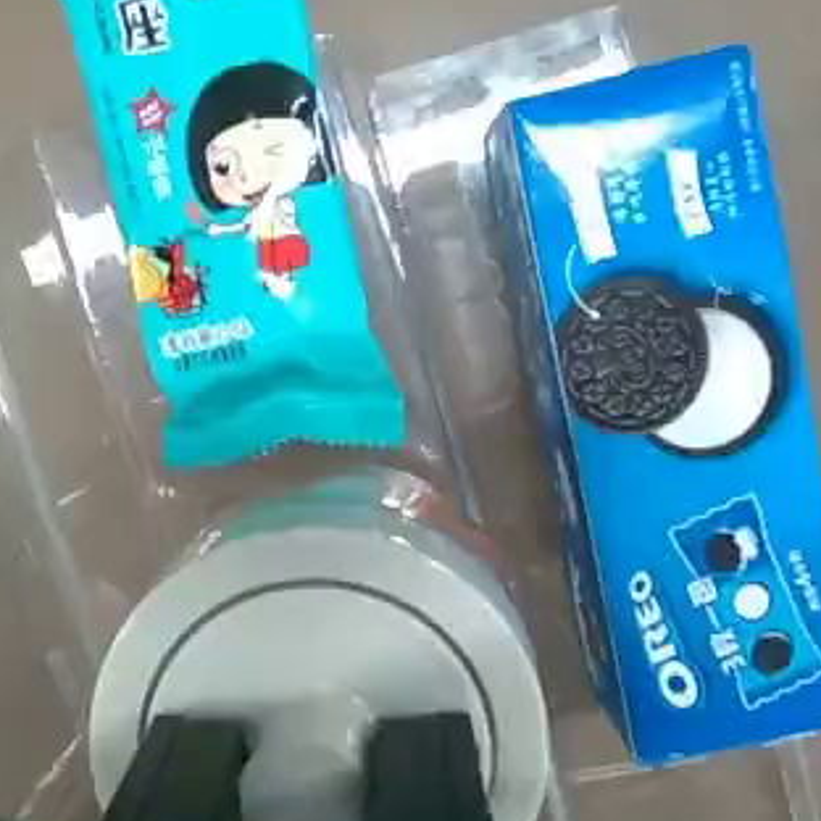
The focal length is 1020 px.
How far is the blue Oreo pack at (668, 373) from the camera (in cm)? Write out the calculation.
Actual size ≈ 17.2 cm
Edges: (613, 80), (738, 745)
Apparent size = sqrt((738 - 613)^2 + (745 - 80)^2) = 677 px
Distance = focal length * actual size / apparent size = 1020 * 17.2 / 677 = 25.9 cm
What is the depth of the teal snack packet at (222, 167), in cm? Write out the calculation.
Actual size ≈ 4.5 cm
Edges: (110, 191), (327, 146)
Apparent size = sqrt((327 - 110)^2 + (191 - 146)^2) = 222 px
Distance = focal length * actual size / apparent size = 1020 * 4.5 / 222 = 20.7 cm
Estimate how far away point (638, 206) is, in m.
0.248
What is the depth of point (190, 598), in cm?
16.9
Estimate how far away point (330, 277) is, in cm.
20.8
